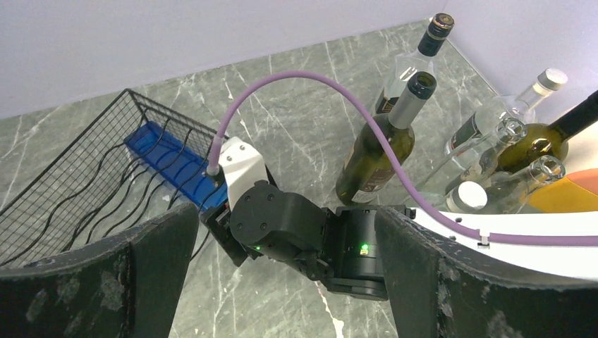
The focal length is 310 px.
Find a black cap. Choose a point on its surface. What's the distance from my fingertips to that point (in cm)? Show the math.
Where the fingertips would meet: pixel (285, 206), depth: about 14.9 cm
Black cap: pixel (422, 81), depth: about 31.8 cm
Forward = object depth - fingertip depth = 31.8 - 14.9 = 16.9 cm
Right of the fingertips: about 13.7 cm
Down from the fingertips: about -11.2 cm
Total distance = sqrt(forward^2 + right^2 + down^2) = sqrt(16.9^2 + 13.7^2 + (-11.2)^2) = 24.5 cm
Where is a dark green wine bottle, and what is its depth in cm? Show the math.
Location: (544, 141)
Edges: (544, 124), (561, 159)
Size in the image = sqrt((561 - 544)^2 + (159 - 124)^2) = 39 px
Actual size: about 5.3 cm
Depth = focal length * actual size / size in the image = 310 * 5.3 / 39 = 42.1 cm
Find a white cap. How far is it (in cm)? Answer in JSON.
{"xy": [466, 197], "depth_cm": 32.8}
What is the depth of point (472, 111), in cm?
70.4
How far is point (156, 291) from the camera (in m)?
0.104
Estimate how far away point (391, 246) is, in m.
0.122
